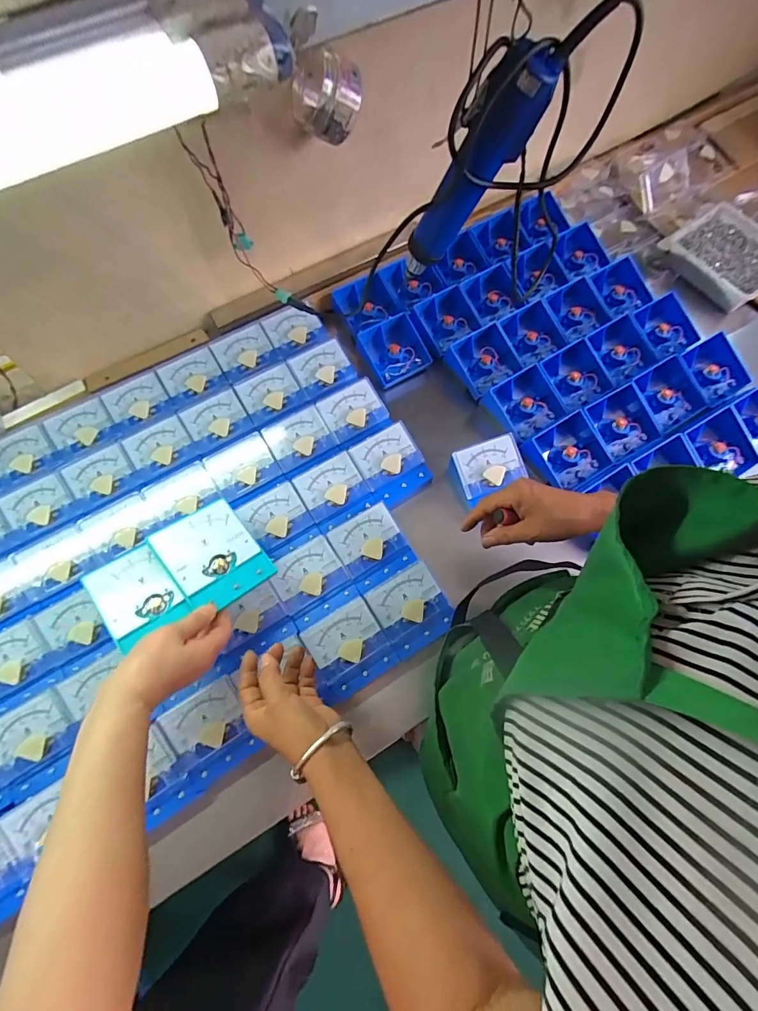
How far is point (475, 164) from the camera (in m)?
0.391
